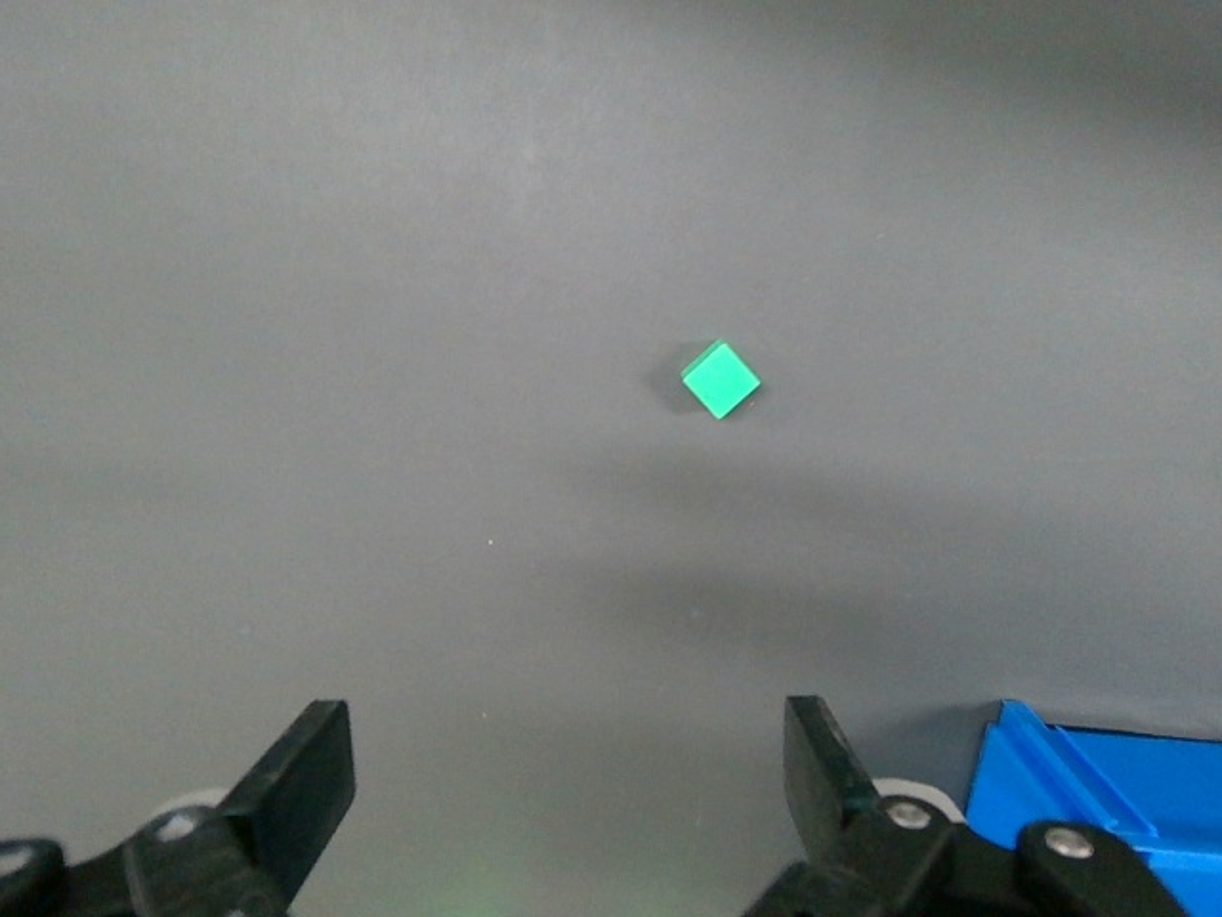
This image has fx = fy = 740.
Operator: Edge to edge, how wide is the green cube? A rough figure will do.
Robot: 4 cm.
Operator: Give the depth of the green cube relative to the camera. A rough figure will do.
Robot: 48 cm.
